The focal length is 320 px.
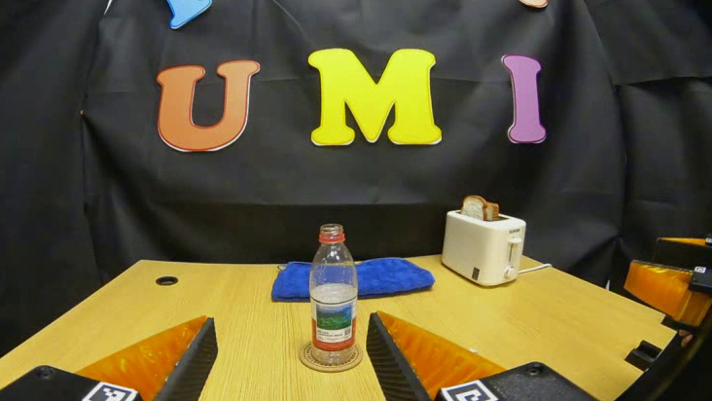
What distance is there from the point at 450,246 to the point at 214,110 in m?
0.712

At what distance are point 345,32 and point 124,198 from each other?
0.807m

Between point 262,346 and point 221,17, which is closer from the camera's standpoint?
point 262,346

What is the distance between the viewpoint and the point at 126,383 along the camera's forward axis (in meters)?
0.066

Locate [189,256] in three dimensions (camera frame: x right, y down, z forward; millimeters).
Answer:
(-444, 178, 735)

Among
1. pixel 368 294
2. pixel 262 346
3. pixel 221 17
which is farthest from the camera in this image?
pixel 221 17

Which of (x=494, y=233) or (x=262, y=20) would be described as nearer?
(x=494, y=233)

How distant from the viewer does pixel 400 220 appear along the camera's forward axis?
792 millimetres

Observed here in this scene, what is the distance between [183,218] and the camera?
711mm

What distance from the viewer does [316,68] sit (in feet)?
2.373

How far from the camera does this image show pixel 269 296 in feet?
1.871

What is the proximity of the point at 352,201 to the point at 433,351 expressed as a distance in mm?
651

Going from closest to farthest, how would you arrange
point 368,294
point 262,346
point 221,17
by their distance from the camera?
point 262,346 < point 368,294 < point 221,17

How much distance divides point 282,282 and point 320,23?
0.753 m

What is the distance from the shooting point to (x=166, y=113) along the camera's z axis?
0.673 m

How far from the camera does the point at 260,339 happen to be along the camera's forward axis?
40.8 cm

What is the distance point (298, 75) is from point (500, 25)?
0.645 metres

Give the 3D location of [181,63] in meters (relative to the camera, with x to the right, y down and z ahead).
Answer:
(-0.469, -0.437, 0.680)

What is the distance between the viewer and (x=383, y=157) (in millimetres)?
765

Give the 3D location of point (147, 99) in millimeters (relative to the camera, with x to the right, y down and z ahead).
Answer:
(-560, -317, 662)

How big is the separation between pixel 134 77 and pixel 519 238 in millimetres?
1092

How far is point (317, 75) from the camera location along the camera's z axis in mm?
726
